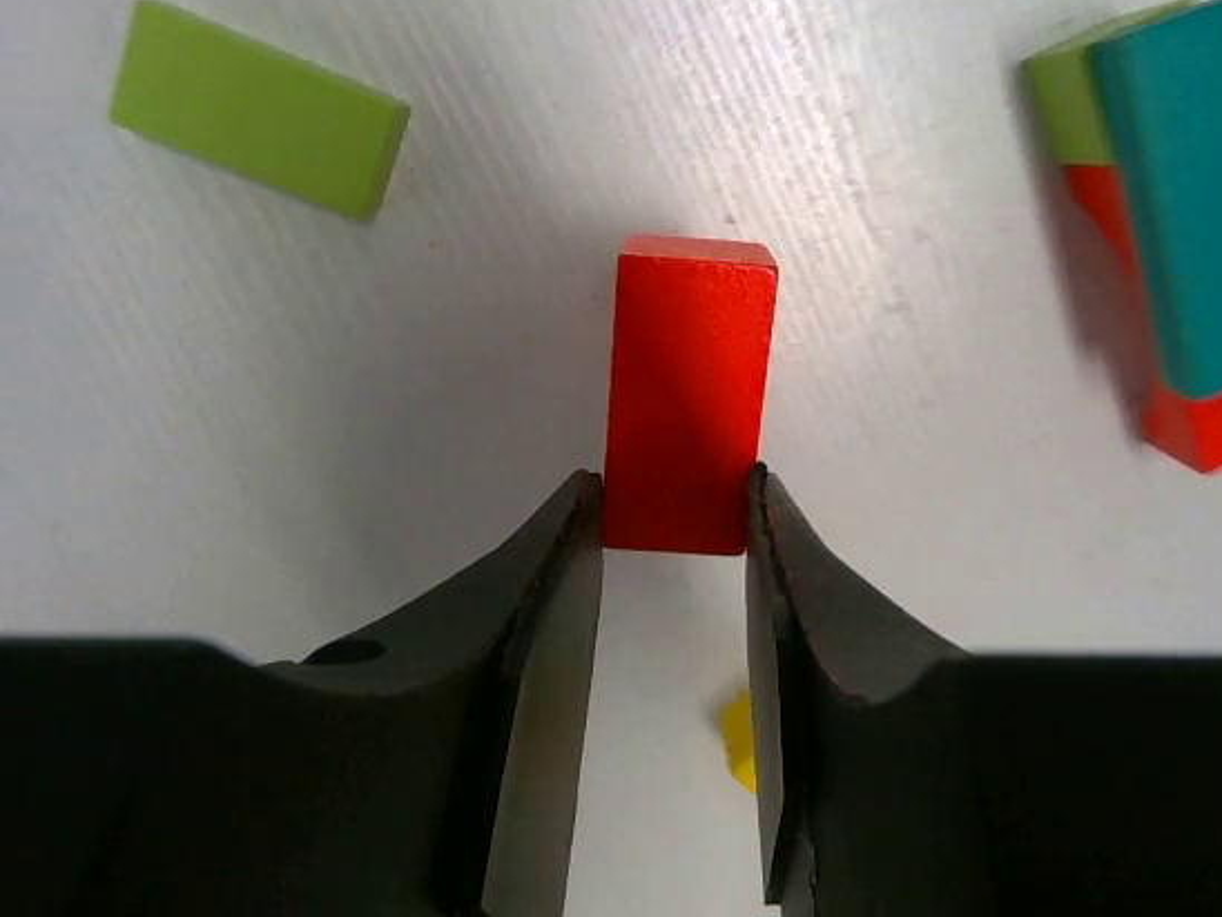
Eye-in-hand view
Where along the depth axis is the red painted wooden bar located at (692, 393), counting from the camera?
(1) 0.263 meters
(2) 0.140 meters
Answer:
2
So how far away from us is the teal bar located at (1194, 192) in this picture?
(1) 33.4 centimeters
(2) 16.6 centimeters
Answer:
2
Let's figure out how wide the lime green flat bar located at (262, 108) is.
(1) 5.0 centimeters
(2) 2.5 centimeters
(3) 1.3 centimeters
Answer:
2
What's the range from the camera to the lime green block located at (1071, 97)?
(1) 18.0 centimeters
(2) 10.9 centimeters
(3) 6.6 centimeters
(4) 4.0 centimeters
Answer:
1
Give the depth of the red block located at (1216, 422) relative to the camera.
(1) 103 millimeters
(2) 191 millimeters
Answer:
2
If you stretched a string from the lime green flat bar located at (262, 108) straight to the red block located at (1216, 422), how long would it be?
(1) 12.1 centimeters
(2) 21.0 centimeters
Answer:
2
